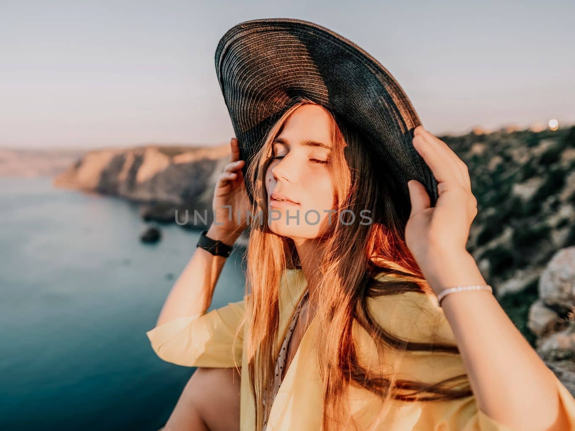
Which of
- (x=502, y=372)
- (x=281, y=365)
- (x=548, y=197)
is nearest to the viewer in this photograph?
(x=502, y=372)

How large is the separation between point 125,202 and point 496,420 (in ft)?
197

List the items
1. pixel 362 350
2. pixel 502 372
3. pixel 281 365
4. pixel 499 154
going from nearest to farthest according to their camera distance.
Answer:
pixel 502 372, pixel 362 350, pixel 281 365, pixel 499 154

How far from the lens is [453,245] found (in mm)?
791

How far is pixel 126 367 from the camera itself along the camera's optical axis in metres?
13.5

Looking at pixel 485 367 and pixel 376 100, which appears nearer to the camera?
pixel 485 367

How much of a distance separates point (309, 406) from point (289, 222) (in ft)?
1.98

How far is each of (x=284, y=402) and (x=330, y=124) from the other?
100cm

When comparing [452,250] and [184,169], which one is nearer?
[452,250]

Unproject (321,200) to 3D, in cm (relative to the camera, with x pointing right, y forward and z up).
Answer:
(12, 134, 6)

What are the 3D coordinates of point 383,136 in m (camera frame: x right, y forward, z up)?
(0.31, 1.16, 0.26)

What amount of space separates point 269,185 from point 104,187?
234 ft

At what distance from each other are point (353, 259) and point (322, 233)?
17 centimetres

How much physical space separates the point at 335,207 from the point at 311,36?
0.60 meters

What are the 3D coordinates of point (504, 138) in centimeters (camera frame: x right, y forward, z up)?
(1504, 2564, 540)

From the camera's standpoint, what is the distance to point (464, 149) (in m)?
27.3

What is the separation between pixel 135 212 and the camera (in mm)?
47316

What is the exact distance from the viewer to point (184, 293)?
5.57 ft

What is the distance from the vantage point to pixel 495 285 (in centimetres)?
803

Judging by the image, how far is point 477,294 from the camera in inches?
29.3

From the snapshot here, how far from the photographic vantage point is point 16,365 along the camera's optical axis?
43.8 ft

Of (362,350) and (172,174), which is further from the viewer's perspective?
(172,174)

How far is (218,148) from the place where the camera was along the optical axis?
5683cm
